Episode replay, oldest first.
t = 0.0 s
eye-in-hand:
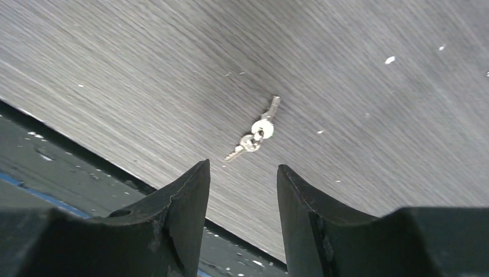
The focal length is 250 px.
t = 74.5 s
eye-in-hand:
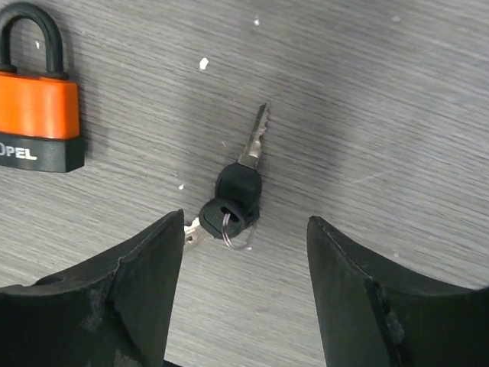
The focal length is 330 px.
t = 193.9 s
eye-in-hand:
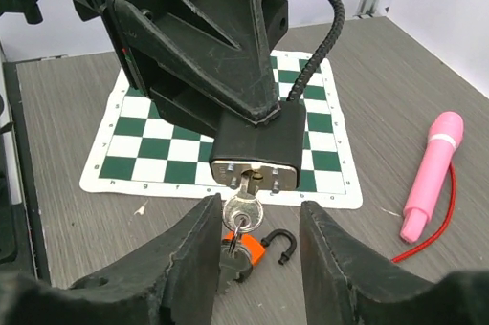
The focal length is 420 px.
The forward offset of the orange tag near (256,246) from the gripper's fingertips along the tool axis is 5 in.
